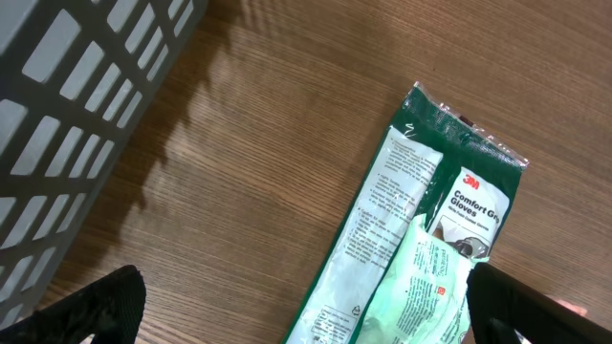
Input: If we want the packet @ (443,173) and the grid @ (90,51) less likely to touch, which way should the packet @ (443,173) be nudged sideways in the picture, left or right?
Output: right
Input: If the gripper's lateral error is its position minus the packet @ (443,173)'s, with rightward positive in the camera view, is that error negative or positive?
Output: negative
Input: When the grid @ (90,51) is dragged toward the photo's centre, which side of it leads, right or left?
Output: right
